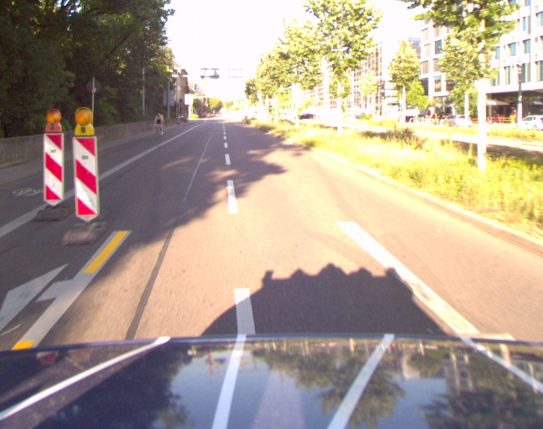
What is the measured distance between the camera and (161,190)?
933cm

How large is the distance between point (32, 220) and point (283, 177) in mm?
5728

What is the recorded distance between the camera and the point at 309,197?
8.54 m

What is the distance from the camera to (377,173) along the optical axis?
10443mm

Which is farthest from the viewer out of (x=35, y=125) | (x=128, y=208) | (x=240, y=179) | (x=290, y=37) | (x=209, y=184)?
(x=290, y=37)

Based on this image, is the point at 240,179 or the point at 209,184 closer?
the point at 209,184

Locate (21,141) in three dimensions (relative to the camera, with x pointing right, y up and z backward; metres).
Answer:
(-7.35, 2.08, -12.13)

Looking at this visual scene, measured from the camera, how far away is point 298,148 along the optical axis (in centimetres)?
1818

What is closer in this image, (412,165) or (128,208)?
(128,208)

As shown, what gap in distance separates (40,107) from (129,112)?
17259 millimetres

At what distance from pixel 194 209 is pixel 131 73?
90.5 feet

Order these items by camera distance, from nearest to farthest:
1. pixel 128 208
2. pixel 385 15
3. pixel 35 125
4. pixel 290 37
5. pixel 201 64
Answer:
pixel 128 208
pixel 35 125
pixel 385 15
pixel 290 37
pixel 201 64

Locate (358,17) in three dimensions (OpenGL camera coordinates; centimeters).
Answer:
(348, 779, -1647)

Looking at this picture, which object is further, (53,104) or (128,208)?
(53,104)

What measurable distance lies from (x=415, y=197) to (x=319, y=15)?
11134mm

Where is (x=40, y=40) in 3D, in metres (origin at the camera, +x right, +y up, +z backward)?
(-8.41, 6.18, -14.33)

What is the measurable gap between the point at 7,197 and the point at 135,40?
23289 millimetres

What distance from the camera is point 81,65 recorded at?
20.7 metres

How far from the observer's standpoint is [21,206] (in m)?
8.06

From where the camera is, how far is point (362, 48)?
1677cm

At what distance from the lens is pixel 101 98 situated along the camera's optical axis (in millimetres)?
21791

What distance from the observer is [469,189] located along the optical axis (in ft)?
22.7

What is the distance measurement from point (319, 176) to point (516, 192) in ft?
15.7
